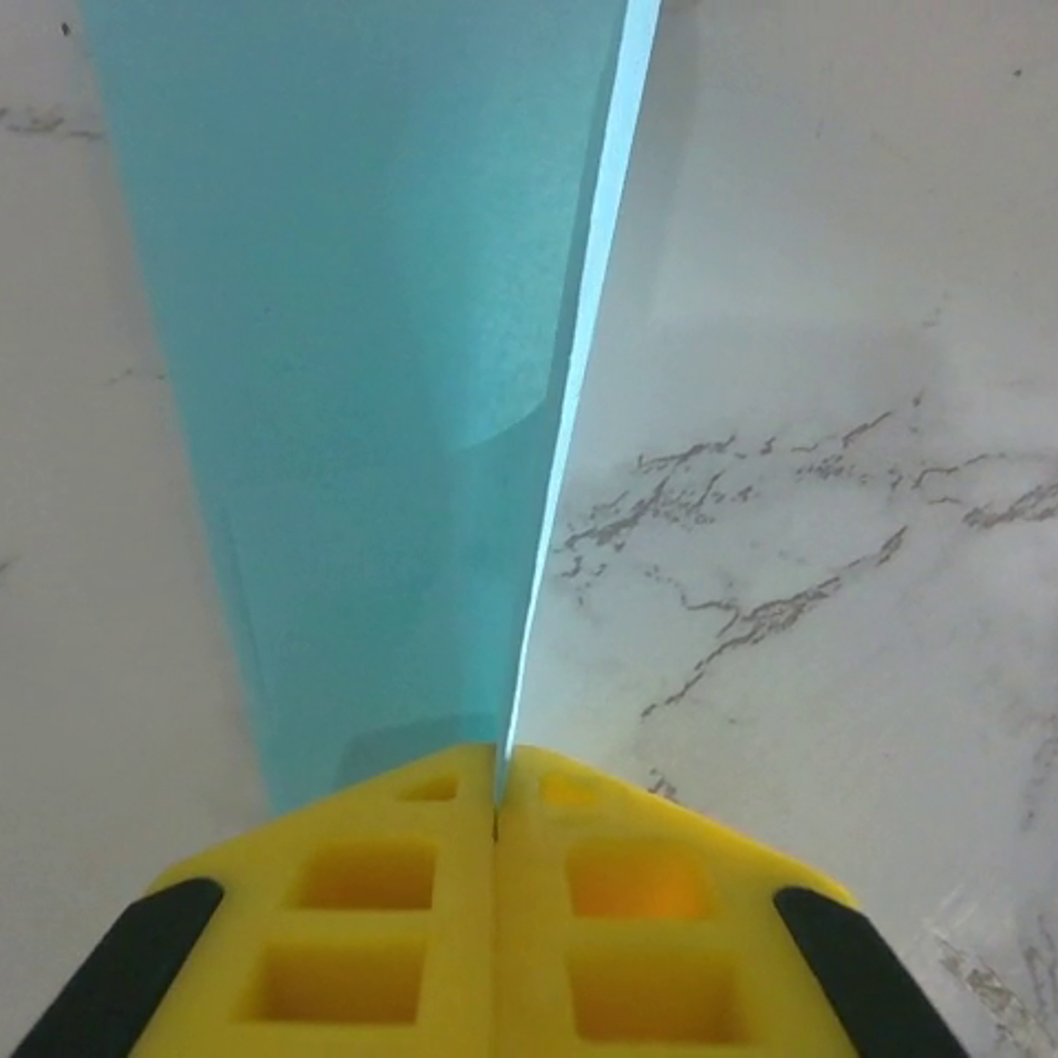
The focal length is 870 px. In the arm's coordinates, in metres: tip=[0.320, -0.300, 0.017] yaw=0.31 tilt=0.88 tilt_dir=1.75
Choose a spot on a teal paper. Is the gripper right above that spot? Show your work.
Teal paper: at (371, 186)
Where the gripper would land: (488, 796)
Gap right in the image: about -0.020 m
Gap up in the image: about 0.083 m
Image right, in the arm's axes = (cos(yaw), sin(yaw)) = (cos(0.31), sin(0.31)) = (0.952, 0.305)
Image up, in the arm's axes = (-sin(yaw), cos(yaw)) = (-0.305, 0.952)
Move = gap right * image right + gap up * image up = -0.020 * (0.952, 0.305) + 0.083 * (-0.305, 0.952) = (-0.044, 0.073) m
Target = tip + move = (0.320, -0.300) + (-0.044, 0.073) = (0.276, -0.227) m
Distance to move = sqrt((-0.044)^2 + 0.073^2) = 0.085 m
Lined up (within 0.02 m)? 0.085 >= 0.02, so no
